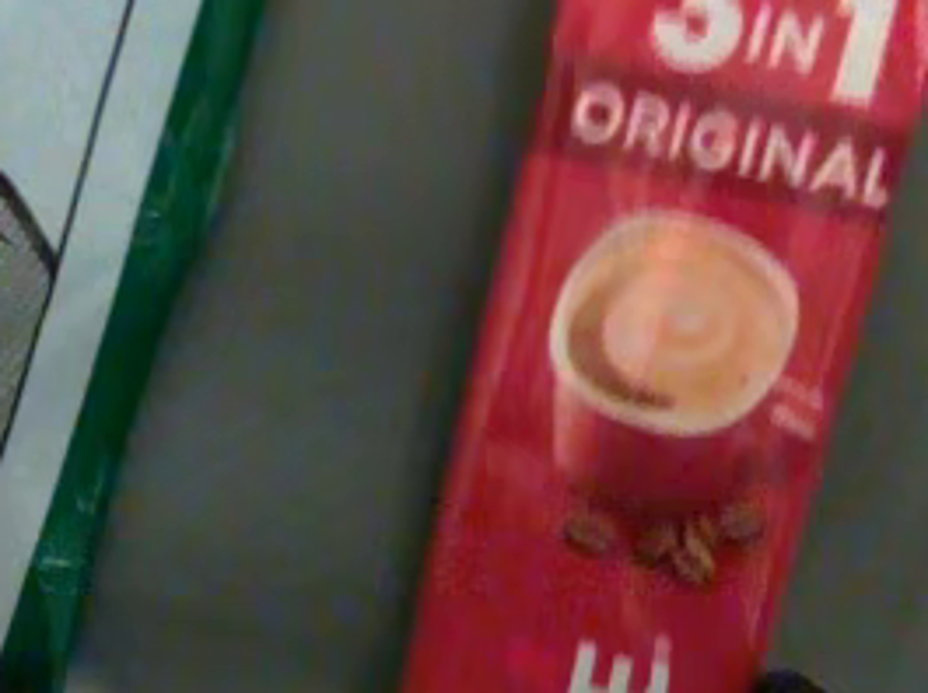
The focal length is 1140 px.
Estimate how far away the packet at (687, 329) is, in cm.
8.5
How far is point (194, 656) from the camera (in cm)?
9.5
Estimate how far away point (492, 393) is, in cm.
8.6
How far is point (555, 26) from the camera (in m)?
0.083
